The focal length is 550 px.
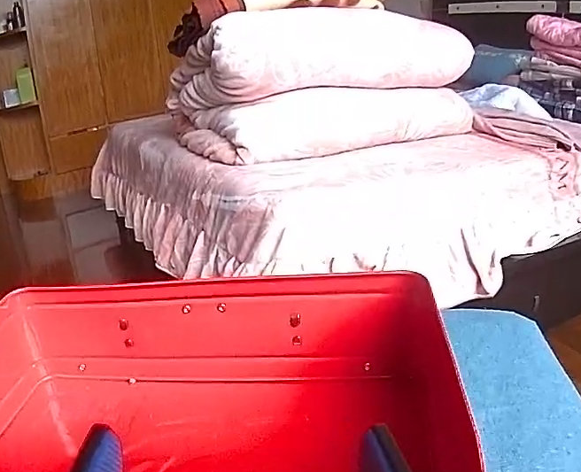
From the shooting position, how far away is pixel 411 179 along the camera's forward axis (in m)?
1.005

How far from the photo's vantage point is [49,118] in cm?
306.6

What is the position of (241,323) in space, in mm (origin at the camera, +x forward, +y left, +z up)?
(301, 27, -49)

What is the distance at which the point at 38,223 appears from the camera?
9.135ft

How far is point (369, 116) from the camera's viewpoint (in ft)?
3.821

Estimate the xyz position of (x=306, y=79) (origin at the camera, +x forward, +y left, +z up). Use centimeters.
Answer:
(109.3, -3.7, 32.4)

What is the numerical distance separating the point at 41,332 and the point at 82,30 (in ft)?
10.499

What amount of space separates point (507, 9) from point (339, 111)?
2.037 meters

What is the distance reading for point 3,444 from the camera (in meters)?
0.261

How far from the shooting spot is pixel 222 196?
1021 mm

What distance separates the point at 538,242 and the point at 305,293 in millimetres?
1000

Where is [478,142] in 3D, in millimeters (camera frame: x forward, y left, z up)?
(1251, -454, 234)

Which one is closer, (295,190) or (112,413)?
(112,413)

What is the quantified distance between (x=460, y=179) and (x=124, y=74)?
2.703 metres

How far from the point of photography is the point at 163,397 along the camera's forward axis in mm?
304

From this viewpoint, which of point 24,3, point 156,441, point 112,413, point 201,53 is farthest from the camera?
point 24,3

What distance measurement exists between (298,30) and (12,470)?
991 millimetres

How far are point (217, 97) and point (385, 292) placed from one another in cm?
94.3

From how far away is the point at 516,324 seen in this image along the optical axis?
36.1cm

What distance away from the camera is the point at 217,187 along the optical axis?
1044 millimetres

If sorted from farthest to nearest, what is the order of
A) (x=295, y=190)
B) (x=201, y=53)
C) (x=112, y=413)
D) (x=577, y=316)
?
(x=577, y=316) > (x=201, y=53) > (x=295, y=190) > (x=112, y=413)

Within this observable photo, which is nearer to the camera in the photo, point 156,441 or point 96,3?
point 156,441

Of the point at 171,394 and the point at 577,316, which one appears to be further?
the point at 577,316
